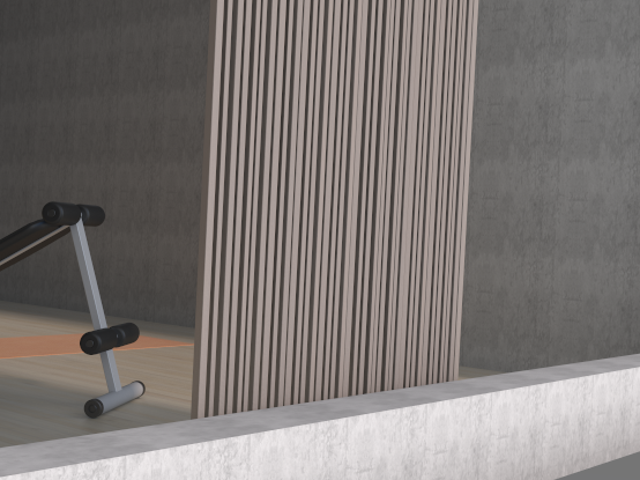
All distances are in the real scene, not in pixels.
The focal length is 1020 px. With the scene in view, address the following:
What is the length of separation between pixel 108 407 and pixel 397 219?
1382 mm

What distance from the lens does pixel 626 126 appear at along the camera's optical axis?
5045mm

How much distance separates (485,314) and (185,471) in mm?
3711

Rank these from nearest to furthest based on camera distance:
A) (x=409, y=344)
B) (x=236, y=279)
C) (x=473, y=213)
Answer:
(x=236, y=279) < (x=409, y=344) < (x=473, y=213)

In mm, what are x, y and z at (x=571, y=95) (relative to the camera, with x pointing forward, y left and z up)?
(5230, -1266, 728)

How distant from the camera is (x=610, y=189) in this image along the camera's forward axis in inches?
200

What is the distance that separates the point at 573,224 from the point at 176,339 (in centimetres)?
244

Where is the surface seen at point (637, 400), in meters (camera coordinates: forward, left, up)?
(3.70, -1.14, -0.58)

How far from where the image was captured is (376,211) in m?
2.77

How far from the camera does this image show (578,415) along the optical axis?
10.9 ft

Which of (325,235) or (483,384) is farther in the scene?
(483,384)

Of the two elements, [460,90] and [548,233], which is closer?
[460,90]

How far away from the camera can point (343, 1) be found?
2.63 meters

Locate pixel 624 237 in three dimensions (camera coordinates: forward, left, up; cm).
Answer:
(503, -148, 1)

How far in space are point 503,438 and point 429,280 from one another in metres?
0.50

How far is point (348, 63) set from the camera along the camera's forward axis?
265 cm

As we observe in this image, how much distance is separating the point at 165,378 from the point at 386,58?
2265 millimetres

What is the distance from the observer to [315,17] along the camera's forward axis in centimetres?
254

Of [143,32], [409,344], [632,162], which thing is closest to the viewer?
[409,344]

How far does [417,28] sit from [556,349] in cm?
277

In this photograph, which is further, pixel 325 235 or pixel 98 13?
pixel 98 13

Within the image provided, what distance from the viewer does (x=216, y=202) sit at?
232cm

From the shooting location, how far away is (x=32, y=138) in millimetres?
8106
